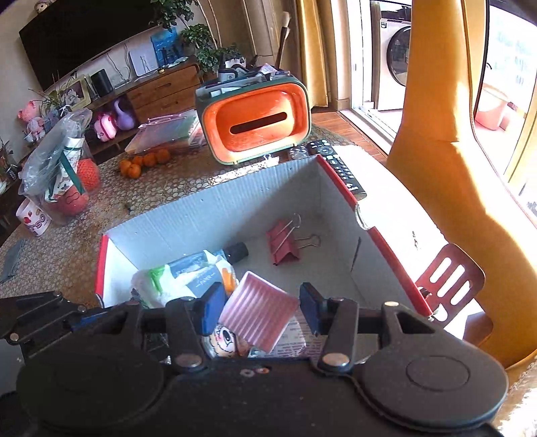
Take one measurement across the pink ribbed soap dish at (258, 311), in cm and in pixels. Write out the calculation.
Actual size ≈ 3.6 cm
Edge pixels: (242, 338), (274, 285)
Apparent size = √((274 − 242)² + (338 − 285)²) = 62 px
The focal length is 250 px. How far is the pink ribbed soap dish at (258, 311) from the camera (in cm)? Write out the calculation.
Distance = focal length × actual size / apparent size = 250 × 3.6 / 62 = 14.5 cm
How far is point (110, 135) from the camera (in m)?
1.471
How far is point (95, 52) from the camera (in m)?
1.156
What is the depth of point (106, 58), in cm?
128.2
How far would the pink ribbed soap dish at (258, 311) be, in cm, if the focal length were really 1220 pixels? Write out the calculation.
Distance = focal length × actual size / apparent size = 1220 × 3.6 / 62 = 70.8 cm
